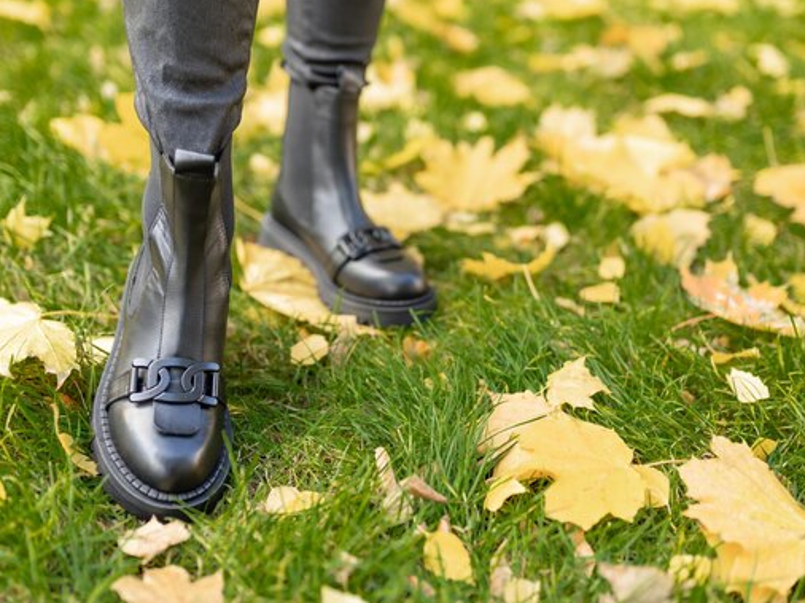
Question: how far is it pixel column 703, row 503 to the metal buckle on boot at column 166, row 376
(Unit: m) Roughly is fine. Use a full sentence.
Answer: In the real scene, pixel column 703, row 503 and the metal buckle on boot at column 166, row 376 are separated by 0.41 m, point to point.

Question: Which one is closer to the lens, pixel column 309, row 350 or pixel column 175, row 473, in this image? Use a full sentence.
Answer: From the camera's viewpoint, the closer of pixel column 309, row 350 and pixel column 175, row 473 is pixel column 175, row 473.

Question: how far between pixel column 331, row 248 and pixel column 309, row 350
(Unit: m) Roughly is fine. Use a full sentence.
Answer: In the real scene, pixel column 331, row 248 and pixel column 309, row 350 are separated by 0.15 m, point to point.

